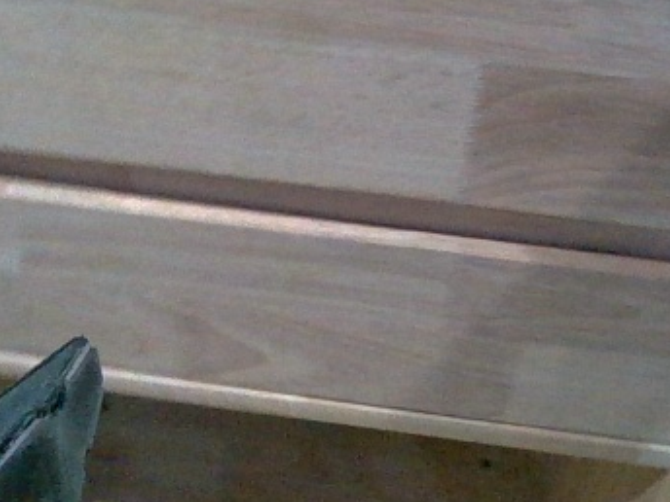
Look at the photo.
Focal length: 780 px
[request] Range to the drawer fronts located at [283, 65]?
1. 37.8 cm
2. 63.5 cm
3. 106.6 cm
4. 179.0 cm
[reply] 1
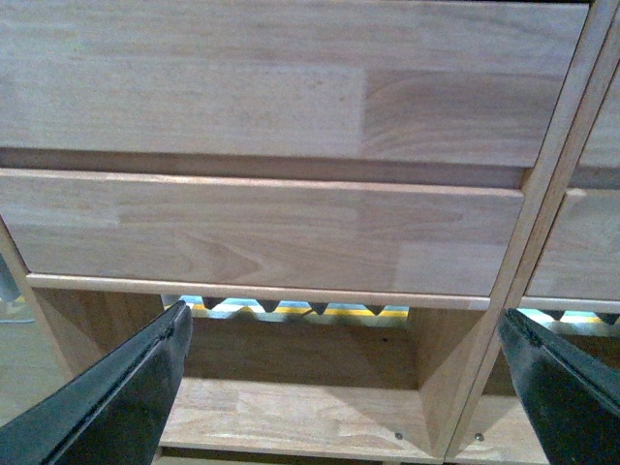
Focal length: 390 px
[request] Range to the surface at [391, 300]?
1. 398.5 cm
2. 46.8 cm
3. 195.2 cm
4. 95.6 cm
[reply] 2
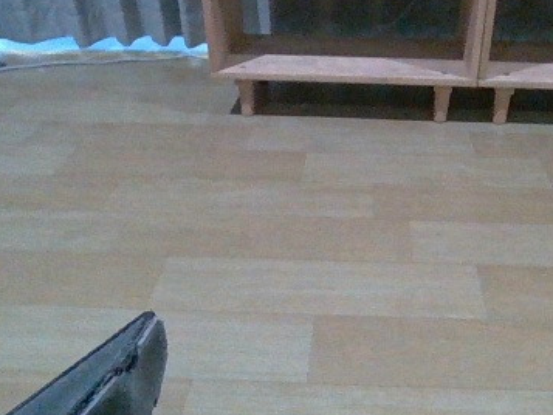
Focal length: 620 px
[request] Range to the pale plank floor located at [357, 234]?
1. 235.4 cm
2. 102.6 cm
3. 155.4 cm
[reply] 2
